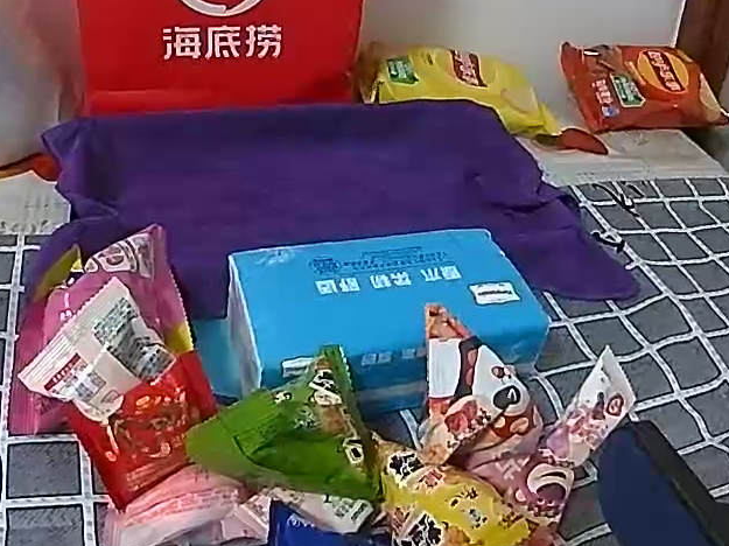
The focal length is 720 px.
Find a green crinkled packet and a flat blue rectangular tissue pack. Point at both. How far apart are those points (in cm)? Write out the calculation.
Green crinkled packet: at (292, 439), depth ~ 27.6 cm
Flat blue rectangular tissue pack: at (385, 310), depth ~ 35.2 cm
Difference in the image plane ~ 6.2 cm
Depth difference = 35.2 - 27.6 = 7.6 cm
Straight-line distance = sqrt(difference in the image plane**2 + depth difference**2) = sqrt(6.2**2 + 7.6**2) = 9.8 cm
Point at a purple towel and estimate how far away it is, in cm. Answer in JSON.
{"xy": [303, 170], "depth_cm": 56.1}
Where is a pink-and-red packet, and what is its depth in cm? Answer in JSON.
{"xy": [111, 345], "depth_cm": 32.4}
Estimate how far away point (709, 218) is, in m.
0.548
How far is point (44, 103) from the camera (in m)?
0.558
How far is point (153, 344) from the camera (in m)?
0.338
